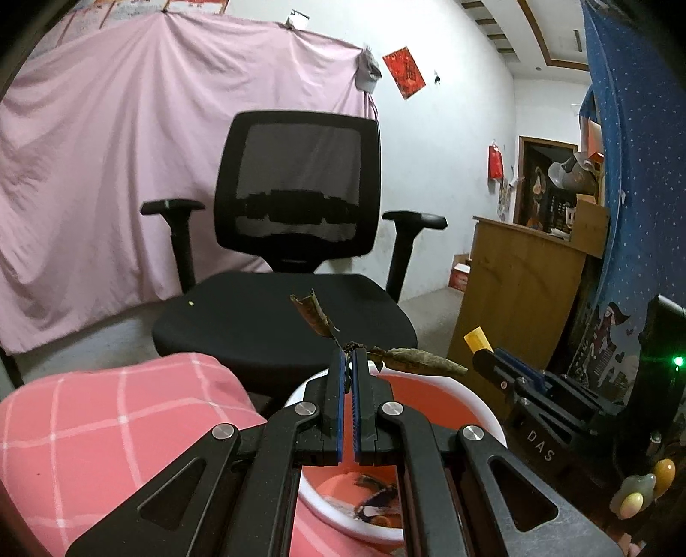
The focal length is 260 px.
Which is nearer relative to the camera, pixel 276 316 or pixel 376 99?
pixel 276 316

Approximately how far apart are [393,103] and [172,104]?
3.923 feet

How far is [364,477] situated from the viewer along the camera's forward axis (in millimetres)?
454

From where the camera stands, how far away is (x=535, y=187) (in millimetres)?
3098

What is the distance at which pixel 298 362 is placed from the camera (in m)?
0.382

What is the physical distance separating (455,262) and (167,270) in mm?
2307

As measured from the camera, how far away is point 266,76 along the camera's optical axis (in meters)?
0.775

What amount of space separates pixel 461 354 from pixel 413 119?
4.688 feet

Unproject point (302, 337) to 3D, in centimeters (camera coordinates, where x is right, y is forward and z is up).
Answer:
(-7.0, 43.6, -8.0)

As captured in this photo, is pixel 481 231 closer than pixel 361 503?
No

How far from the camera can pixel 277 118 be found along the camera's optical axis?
0.655 metres

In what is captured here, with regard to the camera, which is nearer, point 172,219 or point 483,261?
point 172,219

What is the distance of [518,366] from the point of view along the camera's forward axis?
15.6cm

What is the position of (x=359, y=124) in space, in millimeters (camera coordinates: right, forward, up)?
(44, 680, 497)

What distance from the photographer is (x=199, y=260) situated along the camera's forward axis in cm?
85.5

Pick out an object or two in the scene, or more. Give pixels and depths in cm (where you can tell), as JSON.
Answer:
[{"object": "pink checked tablecloth", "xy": [99, 433]}, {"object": "cylinder", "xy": [477, 339], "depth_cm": 18.1}, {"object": "pink cloth backdrop", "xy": [107, 162]}, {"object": "black office chair", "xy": [296, 239], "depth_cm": 75.9}]

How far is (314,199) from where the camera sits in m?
0.710

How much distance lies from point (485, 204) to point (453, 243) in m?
0.834
